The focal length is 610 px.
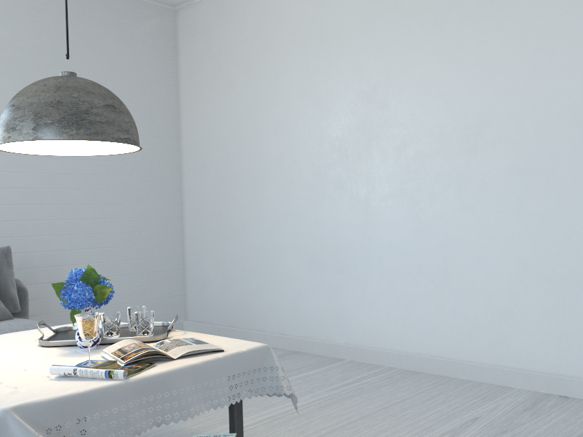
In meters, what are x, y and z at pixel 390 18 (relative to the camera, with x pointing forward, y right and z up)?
(5.00, 0.81, 1.63)

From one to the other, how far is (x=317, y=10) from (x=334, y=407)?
348cm

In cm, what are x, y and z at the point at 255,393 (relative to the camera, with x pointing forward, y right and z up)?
(257, -15, -73)

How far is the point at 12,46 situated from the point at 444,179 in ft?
13.3

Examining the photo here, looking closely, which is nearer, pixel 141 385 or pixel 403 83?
pixel 141 385

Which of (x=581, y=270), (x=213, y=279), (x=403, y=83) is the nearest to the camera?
(x=581, y=270)

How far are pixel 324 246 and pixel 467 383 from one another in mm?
1749

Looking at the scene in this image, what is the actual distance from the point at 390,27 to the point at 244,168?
2.07 metres

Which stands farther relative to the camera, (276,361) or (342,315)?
(342,315)

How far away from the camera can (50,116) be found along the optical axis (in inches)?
94.2

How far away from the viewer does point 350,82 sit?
5.30 meters

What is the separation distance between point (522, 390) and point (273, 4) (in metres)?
4.08

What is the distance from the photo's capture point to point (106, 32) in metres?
6.34

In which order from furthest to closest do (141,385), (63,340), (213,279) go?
(213,279) → (63,340) → (141,385)

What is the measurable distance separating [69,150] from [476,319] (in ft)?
10.2

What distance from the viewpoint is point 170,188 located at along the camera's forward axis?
271 inches

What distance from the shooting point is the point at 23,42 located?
5.72m

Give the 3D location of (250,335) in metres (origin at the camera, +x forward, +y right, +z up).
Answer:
(6.20, -0.42, -1.18)

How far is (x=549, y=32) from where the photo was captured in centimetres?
413

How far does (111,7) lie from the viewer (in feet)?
21.0

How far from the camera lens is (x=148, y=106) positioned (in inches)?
263

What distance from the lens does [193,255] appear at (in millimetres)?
6840

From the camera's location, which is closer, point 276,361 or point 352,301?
point 276,361
